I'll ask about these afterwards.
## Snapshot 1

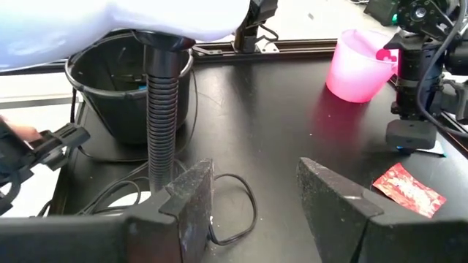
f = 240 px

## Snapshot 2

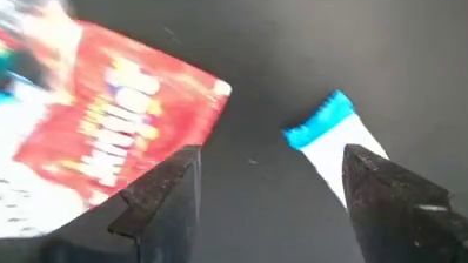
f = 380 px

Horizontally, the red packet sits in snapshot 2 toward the left.
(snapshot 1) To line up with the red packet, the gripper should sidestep right.
